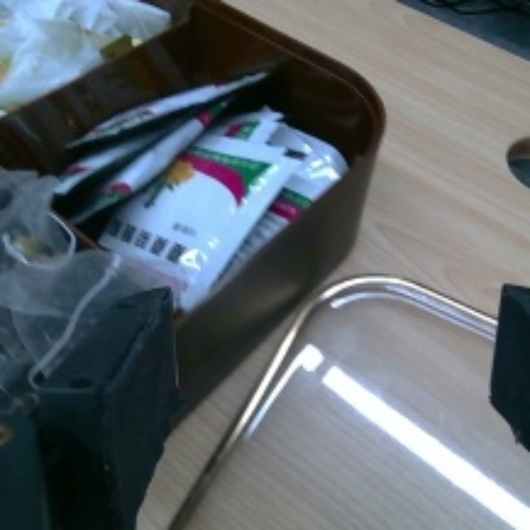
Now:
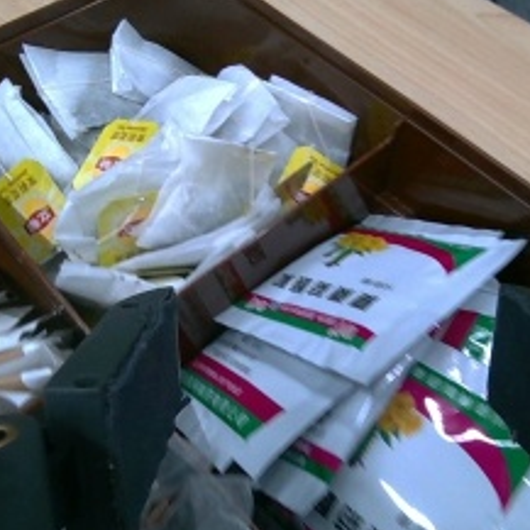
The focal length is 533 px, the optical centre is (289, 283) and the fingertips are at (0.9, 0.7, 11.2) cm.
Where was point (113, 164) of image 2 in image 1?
out of view
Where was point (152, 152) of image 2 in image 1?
[6, 28]
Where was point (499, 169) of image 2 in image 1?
[268, 30]
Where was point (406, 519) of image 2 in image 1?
[177, 225]
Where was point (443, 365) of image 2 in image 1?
[215, 145]
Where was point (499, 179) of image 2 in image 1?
[269, 37]
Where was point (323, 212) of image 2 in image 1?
[143, 72]
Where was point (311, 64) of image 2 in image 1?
out of view
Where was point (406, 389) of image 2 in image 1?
[186, 158]
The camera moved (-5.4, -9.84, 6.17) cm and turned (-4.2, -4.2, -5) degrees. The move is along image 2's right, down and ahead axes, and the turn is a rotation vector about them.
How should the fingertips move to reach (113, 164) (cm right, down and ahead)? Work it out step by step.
Match in image 1: out of view, so can't triangulate
Estimated depth ≈ 16.9 cm
Right of the camera = (x - centre x) * depth / focal length = (113 - 289) * 16.9 / 533 = -5.6 cm
Down from the camera = (y - centre y) * depth / focal length = (164 - 283) * 16.9 / 533 = -3.8 cm
Offset = (right, down, depth) - fingertips = (-5.6, -3.8, 16.9) - (0.9, 0.7, 11.2) = (-6.5, -4.5, 5.7) cm
If I closed now, would that point be between the fingertips? no
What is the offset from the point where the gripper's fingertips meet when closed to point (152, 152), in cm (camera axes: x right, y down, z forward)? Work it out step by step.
Match in image 1: (6, 28)
Lens distortion: small
Without the rotation = (6, 28) rotated by (4.2, 4.2, 5) degrees = (69, -34)
Disparity in y = -34 - 152 = -186 px
Pixels from centre = -34 - 283 = -317 px
Depth = (focal length * move down - pixels from centre * move ahead) / disparity = (533 * (-9.84) - (-317) * 6.17) / (-186) = (-5244.72 - (-1955.89)) / (-186) = -3288.83 / (-186) = 17.7 cm
Right of the camera = (x - centre x) * depth / focal length = (152 - 289) * 17.7 / 533 = -4.5 cm
Down from the camera = (y - centre y) * depth / focal length = (152 - 283) * 17.7 / 533 = -4.4 cm
Offset = (right, down, depth) - fingertips = (-4.5, -4.4, 17.7) - (0.9, 0.7, 11.2) = (-5.4, -5.1, 6.5) cm
If I closed now, would that point be between the fingertips? no
